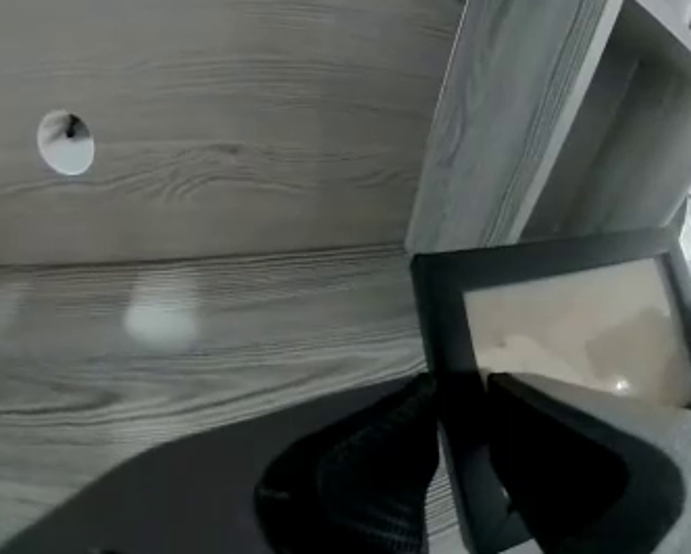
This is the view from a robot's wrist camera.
Query: farther from camera: the spot at (465,267) or the spot at (277,261)?
Result: the spot at (277,261)
Query: farther from camera: the spot at (473,298) or the spot at (461,240)?
Result: the spot at (461,240)
Query: farther from camera: the spot at (485,446) or the spot at (617,211)?
Result: the spot at (617,211)
Query: Judging from the image, how far is the spot at (242,286) from the spot at (473,298)?
Result: around 22.5 cm
Query: How far back from the lens is the spot at (242,286)?
Result: around 28.9 cm
Query: Estimate the real-world distance between the spot at (485,446) and the spot at (461,240).
Result: around 16.1 cm
Query: What is the true 3D distance from the spot at (277,261) to the spot at (465,267)?
Result: around 23.0 cm
